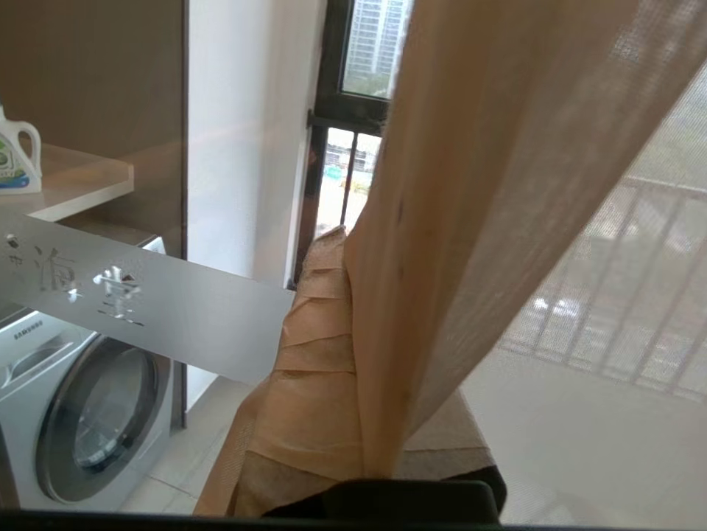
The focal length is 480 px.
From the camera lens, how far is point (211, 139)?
126.9 centimetres

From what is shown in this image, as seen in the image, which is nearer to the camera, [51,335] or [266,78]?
[51,335]

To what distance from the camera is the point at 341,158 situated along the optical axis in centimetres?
170.1

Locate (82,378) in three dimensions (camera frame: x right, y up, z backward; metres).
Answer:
(-0.586, -0.246, -0.980)

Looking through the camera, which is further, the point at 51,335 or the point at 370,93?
the point at 370,93

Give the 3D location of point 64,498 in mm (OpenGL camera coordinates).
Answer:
(-661, -533, -1028)

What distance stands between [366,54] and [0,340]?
1.311m

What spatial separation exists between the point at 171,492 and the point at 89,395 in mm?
549

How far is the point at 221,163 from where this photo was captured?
1.340 metres

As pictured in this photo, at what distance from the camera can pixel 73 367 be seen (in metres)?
0.956

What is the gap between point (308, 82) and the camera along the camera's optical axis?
1580mm

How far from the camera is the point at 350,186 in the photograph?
5.620 ft

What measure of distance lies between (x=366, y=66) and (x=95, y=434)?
1.339 metres

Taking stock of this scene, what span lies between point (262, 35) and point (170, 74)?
38.9 centimetres

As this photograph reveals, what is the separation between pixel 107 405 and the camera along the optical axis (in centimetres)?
110.1

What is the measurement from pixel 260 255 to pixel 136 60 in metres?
0.825

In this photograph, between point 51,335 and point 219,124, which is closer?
point 51,335

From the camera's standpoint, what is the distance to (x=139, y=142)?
1.168 metres

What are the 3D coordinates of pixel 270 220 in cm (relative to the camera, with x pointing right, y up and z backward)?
(-30.2, 16.0, -172.2)

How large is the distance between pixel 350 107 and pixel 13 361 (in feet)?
4.042

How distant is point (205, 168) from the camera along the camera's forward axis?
4.178ft
